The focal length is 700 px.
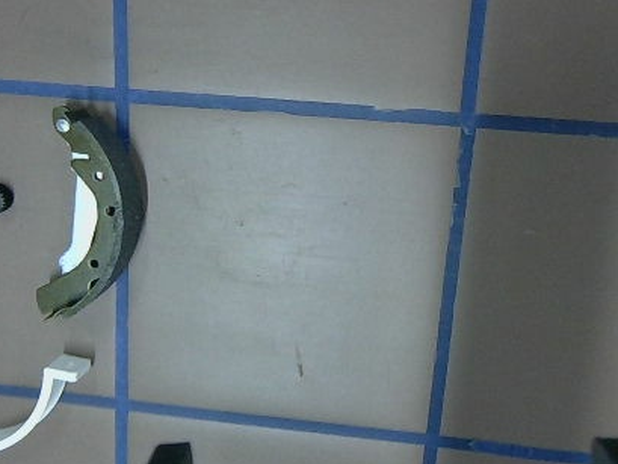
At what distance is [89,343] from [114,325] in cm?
2.6

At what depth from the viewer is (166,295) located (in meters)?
0.528

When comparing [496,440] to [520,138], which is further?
[496,440]

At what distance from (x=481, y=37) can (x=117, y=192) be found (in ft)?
0.872

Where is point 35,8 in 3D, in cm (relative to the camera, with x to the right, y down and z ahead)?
(-18.8, -15.4, 48.5)

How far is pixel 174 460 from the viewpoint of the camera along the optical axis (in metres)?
0.140

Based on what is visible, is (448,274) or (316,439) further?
(316,439)

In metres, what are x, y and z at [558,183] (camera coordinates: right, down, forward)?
(0.168, -0.033, 0.465)

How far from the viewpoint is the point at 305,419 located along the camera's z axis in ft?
1.768

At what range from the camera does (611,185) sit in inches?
18.11

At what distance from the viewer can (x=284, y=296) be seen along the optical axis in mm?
515

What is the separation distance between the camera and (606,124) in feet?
1.477

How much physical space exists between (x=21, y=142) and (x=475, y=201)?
12.86 inches

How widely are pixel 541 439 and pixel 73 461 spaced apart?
368mm

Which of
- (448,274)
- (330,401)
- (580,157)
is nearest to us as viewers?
(580,157)

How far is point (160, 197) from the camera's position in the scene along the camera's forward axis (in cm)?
50.9

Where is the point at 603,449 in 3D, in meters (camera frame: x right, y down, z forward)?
(0.059, 0.044, 0.141)

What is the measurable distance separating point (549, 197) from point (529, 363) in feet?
0.402

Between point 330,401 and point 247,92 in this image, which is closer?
point 247,92

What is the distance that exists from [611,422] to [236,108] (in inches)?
13.77

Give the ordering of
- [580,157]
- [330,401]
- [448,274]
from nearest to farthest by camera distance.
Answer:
[580,157] → [448,274] → [330,401]

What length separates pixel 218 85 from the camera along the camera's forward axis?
1.577 feet

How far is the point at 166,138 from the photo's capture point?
19.53 inches
